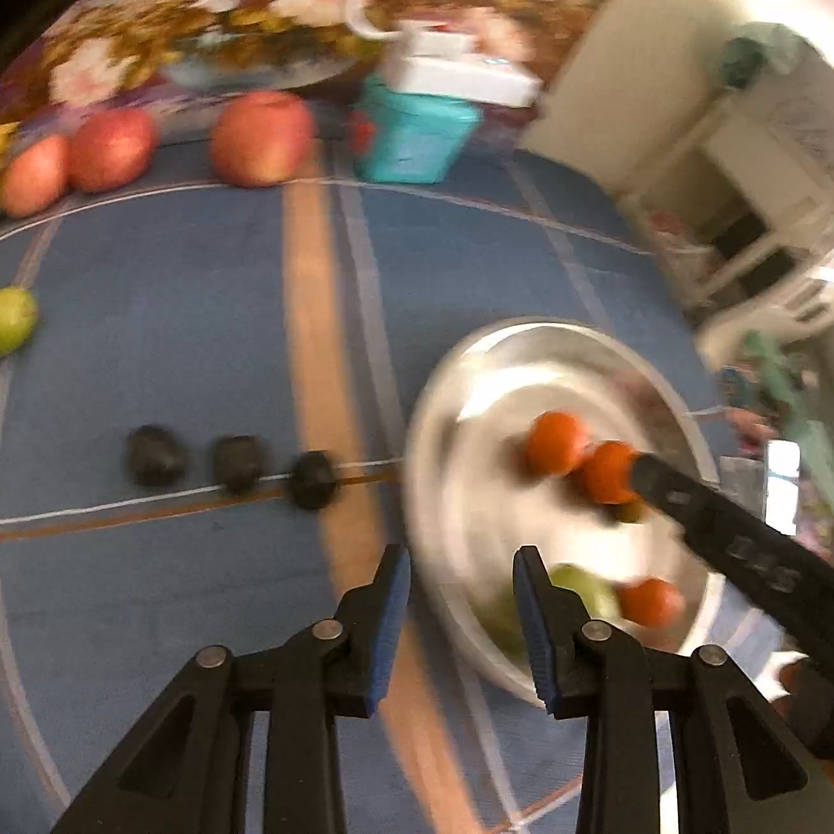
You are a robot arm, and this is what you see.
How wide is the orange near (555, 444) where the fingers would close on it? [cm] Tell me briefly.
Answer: Approximately 3.1 cm.
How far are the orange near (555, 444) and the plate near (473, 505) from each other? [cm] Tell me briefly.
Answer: 5.3 cm
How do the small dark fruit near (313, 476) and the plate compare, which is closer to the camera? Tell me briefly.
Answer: The small dark fruit is nearer the lens.
